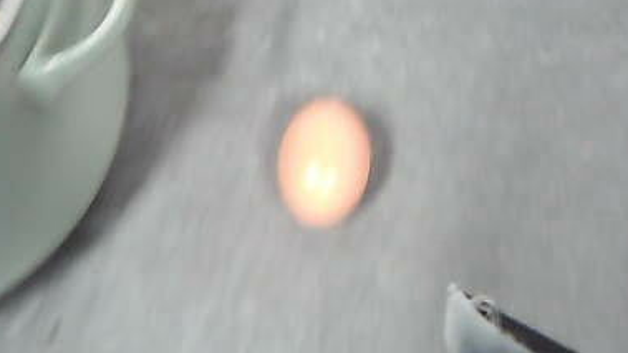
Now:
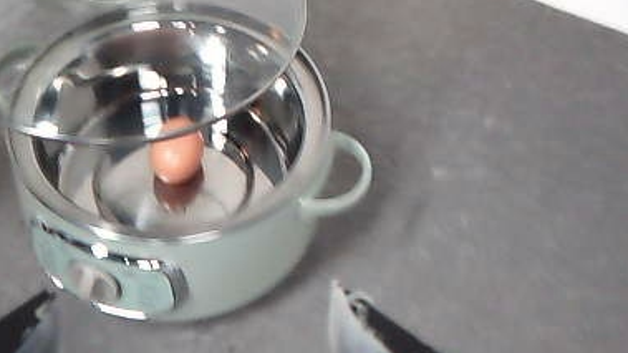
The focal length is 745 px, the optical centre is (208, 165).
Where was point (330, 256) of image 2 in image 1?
[174, 132]
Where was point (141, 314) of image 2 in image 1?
out of view
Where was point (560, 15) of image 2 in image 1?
out of view
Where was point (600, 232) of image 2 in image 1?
out of view
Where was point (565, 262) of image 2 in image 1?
[525, 12]
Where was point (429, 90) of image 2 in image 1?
out of view
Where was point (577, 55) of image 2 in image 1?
out of view
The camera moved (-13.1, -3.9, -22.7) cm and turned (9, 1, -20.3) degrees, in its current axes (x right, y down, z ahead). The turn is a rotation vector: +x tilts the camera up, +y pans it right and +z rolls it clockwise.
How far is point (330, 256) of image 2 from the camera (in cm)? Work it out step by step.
In image 1: (174, 132)
Lens distortion: small
With the camera's turn undone = (174, 132) rotated by (-9, -1, 20.3) degrees = (154, 235)
Disparity in x = 154 − 330 = -176 px
Pixels from centre = 154 − 208 = -54 px
Depth = (focal length × move right − pixels from centre × move ahead) ÷ disparity = (745 × (-13.1) − (-54) × (-22.7)) ÷ (-176) = (-9759.5 − 1225.8) ÷ (-176) = -10985.3 ÷ (-176) = 62.4 cm
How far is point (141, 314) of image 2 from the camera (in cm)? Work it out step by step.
In image 1: out of view, so can't triangulate
Estimated depth ≈ 53.4 cm
